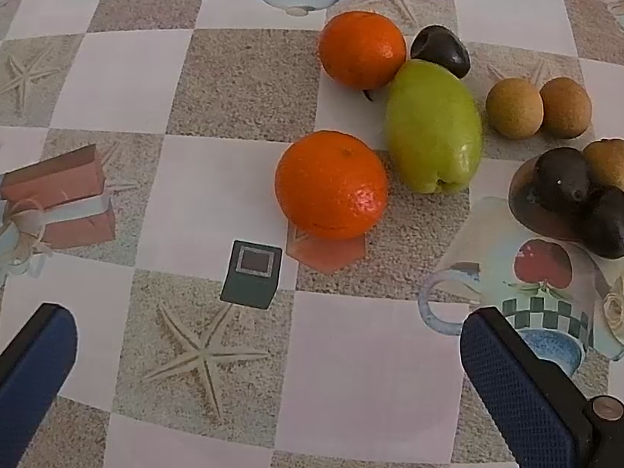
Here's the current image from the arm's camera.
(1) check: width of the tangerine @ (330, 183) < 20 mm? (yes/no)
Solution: no
